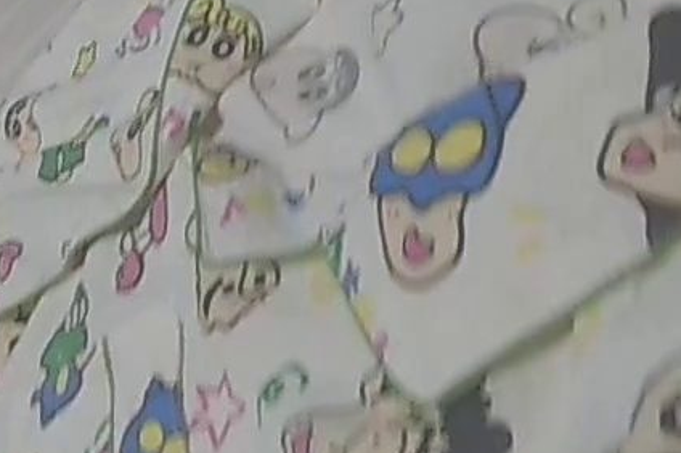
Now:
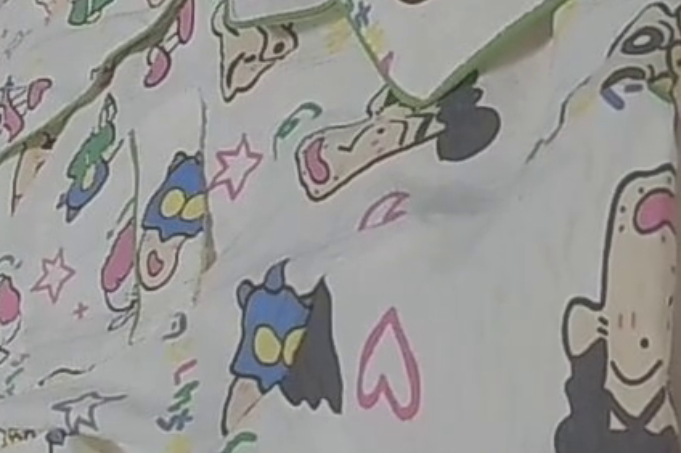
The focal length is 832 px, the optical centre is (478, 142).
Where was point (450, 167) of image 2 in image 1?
out of view
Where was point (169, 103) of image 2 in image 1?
[143, 315]
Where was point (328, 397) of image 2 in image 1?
out of view
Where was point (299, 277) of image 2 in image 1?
out of view
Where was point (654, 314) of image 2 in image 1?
out of view
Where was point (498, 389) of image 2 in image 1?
out of view
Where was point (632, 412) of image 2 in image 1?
out of view
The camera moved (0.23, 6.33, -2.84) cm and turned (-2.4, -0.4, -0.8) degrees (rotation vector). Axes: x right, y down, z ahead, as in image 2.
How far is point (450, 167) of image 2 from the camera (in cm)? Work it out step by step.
Match in image 1: out of view, so can't triangulate
Estimated depth ≈ 20.5 cm
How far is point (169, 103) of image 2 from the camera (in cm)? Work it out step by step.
Match in image 1: (143, 315)
Lens distortion: too large to triangulate
Estimated depth ≈ 31.4 cm
